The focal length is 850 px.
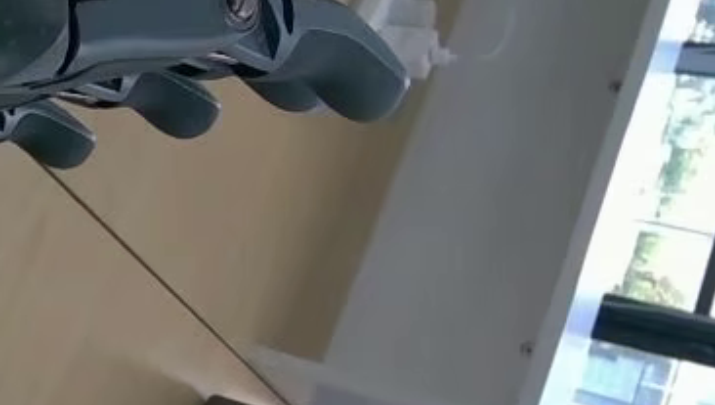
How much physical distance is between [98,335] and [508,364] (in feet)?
1.225

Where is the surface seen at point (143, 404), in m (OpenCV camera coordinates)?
(-0.146, 0.138, 0.557)

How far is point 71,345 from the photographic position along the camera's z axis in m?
0.479

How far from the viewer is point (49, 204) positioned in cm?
44.3

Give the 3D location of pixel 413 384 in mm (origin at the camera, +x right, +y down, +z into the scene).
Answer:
(48, 162, 761)

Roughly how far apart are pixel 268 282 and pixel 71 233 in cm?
25.3

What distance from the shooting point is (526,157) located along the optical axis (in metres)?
0.840

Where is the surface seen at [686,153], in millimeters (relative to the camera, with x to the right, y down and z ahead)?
(1174, -160, 3433)

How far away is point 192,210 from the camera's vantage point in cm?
58.2

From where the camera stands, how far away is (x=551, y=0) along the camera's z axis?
92.1 centimetres

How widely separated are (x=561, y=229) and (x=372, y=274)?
0.172 metres

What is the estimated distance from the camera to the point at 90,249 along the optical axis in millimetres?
485

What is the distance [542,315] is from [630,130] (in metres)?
0.166

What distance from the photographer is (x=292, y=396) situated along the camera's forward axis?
28.30 inches

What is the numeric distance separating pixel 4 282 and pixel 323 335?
1.415 ft

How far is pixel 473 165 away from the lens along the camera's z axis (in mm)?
855

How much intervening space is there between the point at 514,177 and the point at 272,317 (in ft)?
0.890

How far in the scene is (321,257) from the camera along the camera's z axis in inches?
30.45
